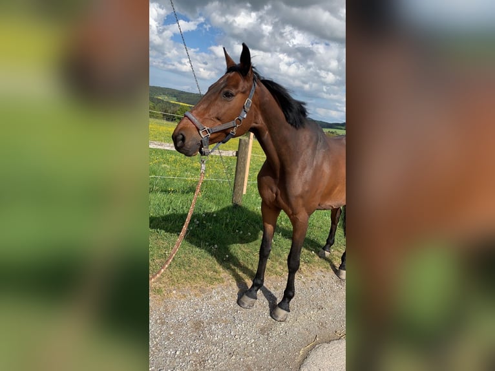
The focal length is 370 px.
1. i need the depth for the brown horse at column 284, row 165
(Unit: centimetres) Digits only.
285.8
